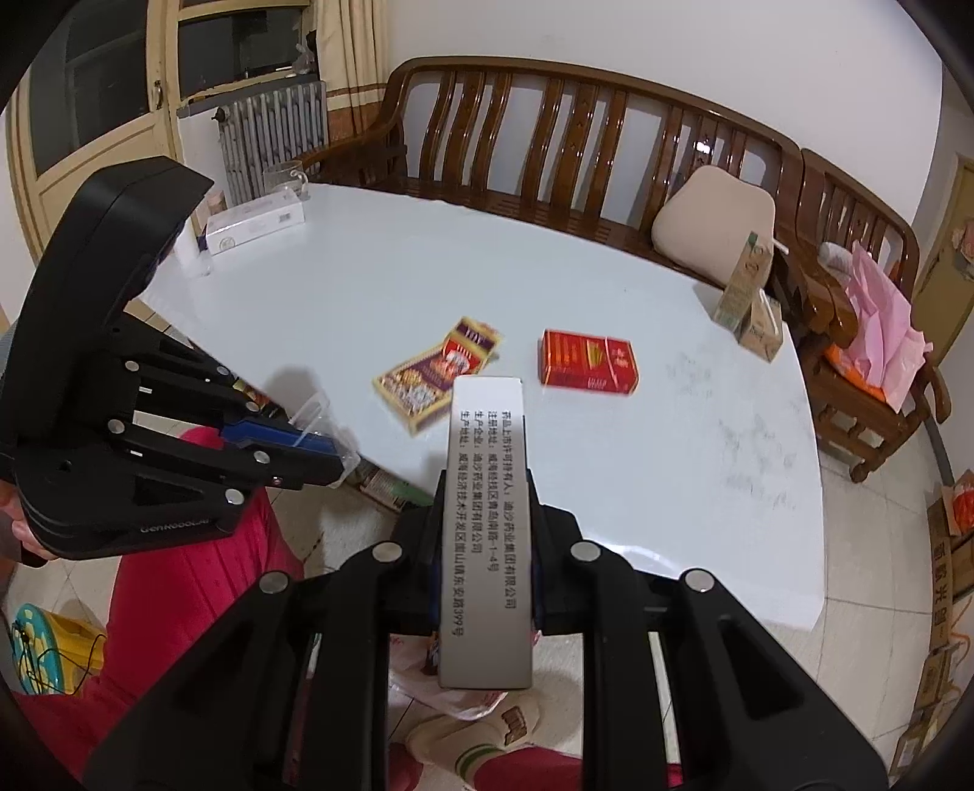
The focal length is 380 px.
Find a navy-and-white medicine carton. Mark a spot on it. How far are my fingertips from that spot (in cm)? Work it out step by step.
Where the fingertips would meet: pixel (491, 493), depth ~ 12.9 cm
Navy-and-white medicine carton: pixel (485, 522), depth ~ 8.0 cm
Forward = object depth - fingertip depth = 8.0 - 12.9 = -4.9 cm
Right of the fingertips ~ -0.2 cm
Down from the fingertips ~ -0.7 cm
Total distance = sqrt(forward**2 + right**2 + down**2) = sqrt((-4.9)**2 + (-0.2)**2 + (-0.7)**2) = 5.0 cm
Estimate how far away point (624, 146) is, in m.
1.092
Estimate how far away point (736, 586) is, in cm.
20.9
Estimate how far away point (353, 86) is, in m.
1.035
